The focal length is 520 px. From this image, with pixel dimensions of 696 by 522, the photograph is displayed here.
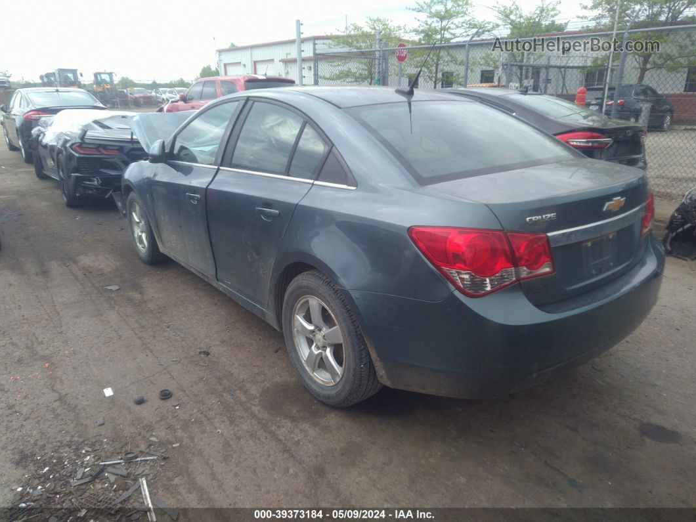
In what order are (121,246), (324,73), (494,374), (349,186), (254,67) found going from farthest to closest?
(254,67)
(324,73)
(121,246)
(349,186)
(494,374)

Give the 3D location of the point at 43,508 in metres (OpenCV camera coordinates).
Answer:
(-1.33, 1.08, 2.28)

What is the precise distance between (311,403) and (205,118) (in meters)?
2.39

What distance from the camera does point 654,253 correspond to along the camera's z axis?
293 cm

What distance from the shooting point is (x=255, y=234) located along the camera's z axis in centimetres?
316

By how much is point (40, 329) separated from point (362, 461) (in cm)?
281

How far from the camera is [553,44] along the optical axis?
1358 centimetres

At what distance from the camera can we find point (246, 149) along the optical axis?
346 cm

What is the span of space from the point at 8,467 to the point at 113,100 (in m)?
40.5

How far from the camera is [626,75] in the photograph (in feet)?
64.8

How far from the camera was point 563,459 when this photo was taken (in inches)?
99.4

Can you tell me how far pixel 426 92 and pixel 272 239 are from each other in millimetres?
1582

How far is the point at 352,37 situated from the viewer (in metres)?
19.1

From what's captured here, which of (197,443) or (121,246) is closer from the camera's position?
(197,443)

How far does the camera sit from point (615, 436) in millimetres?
2682

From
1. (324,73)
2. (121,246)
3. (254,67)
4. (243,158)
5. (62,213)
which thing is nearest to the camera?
(243,158)

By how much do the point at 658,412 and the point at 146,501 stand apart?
267cm

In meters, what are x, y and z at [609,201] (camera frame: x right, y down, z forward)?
(1.23, -0.28, 2.45)

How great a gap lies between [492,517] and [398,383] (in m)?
0.69

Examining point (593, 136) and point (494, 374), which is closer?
point (494, 374)

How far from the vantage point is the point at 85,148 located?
6.98 metres

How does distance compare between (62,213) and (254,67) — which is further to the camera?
(254,67)

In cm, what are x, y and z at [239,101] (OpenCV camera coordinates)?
(-76, -112, 366)
